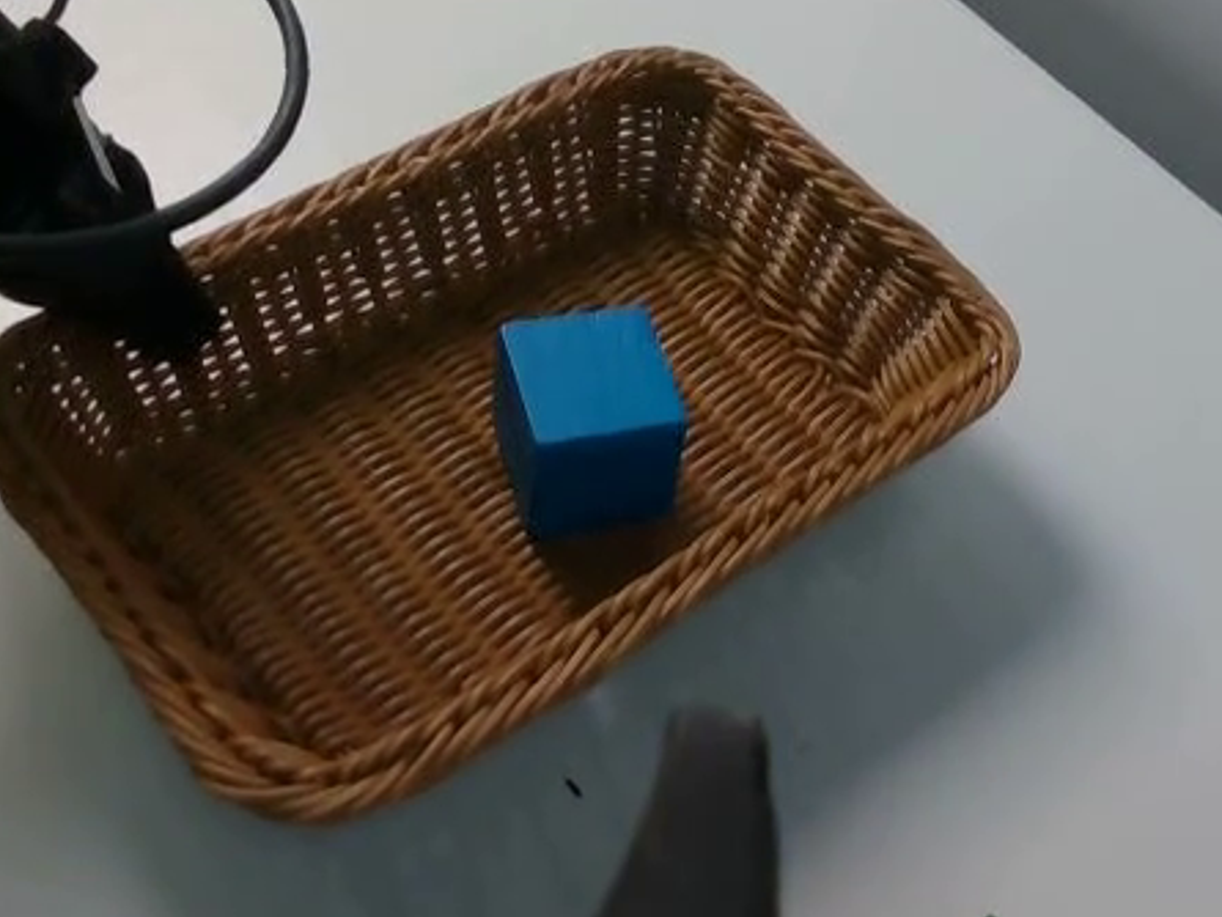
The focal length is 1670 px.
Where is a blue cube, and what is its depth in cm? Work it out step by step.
Position in the image: (589, 418)
Edges: (575, 310), (608, 530)
Size in pixels = √((608 - 575)² + (530 - 310)²) = 222 px
Actual size ≈ 7.4 cm
Distance from the camera = focal length · actual size / size in pixels = 1670 · 7.4 / 222 = 55.7 cm
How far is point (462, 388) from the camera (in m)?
0.586
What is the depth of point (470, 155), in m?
0.585
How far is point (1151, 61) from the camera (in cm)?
75.7
